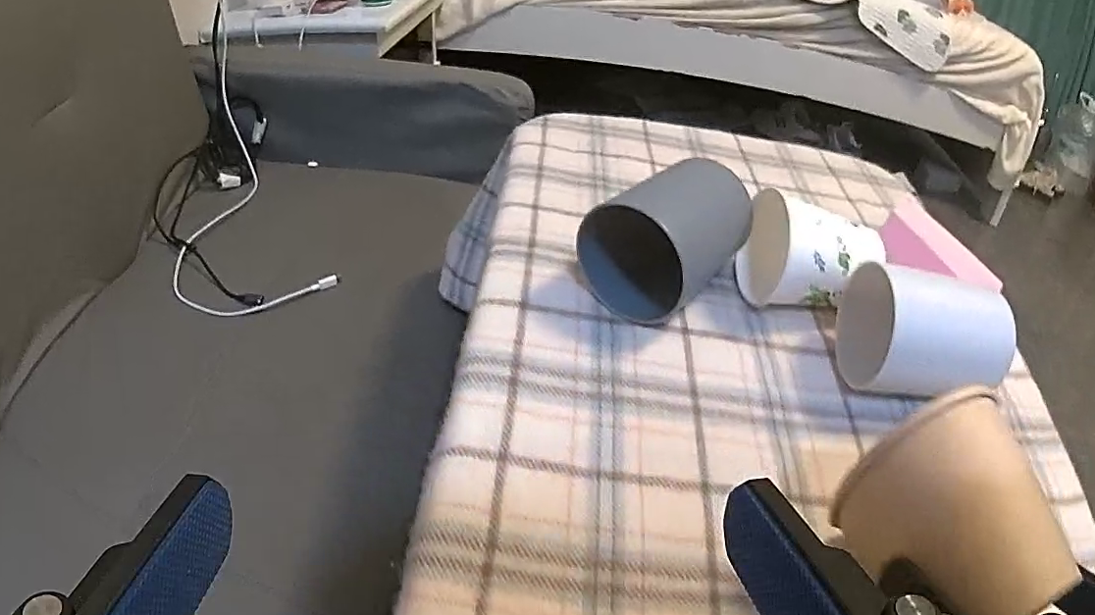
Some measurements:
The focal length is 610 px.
Tell me if the grey cup @ (680, 203) would slide into a 1 in opening without touching the sides. Return JSON. -> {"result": false}
Determine the distance from the plain white cup @ (914, 332) to the grey cup @ (680, 203). (Unit: inches) Return JSON. -> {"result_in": 5.7}
Check which of the brown paper cup @ (947, 495) and the grey cup @ (680, 203) is farther from the camera. Return JSON. -> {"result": "grey cup"}
